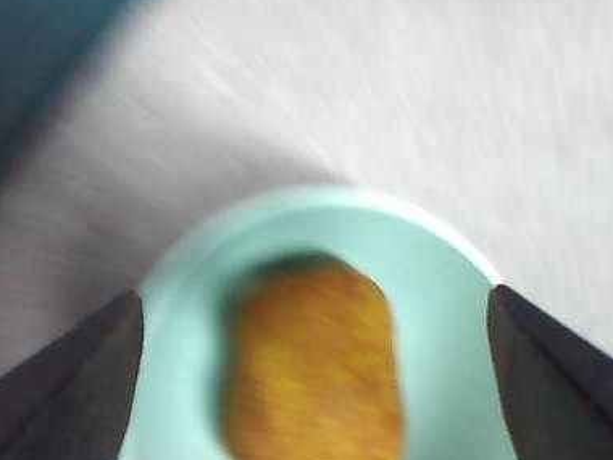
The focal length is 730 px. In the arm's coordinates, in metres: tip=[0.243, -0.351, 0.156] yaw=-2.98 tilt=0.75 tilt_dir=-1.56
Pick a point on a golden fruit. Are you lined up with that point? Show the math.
Golden fruit: at (315, 383)
Where the gripper would land, going straight down: (283, 356)
Offset right in the image ≈ 0.009 m
Offset up in the image ≈ -0.008 m
Image right, in the arm's axes = (cos(yaw), sin(yaw)) = (cos(-2.98), sin(-2.98)) = (-0.987, -0.161)
Image up, in the arm's axes = (-sin(yaw), cos(yaw)) = (0.161, -0.987)
Move = offset right · image right + offset up · image up = 0.009 · (-0.987, -0.161) + (-0.008) · (0.161, -0.987) = (-0.010, 0.006) m
Target = tip + move = (0.243, -0.351) + (-0.010, 0.006) = (0.233, -0.345) m
Length of the move = √((-0.010)² + 0.006²) = 0.012 m
Lined up (within 0.02 m)? 0.012 < 0.02, so yes
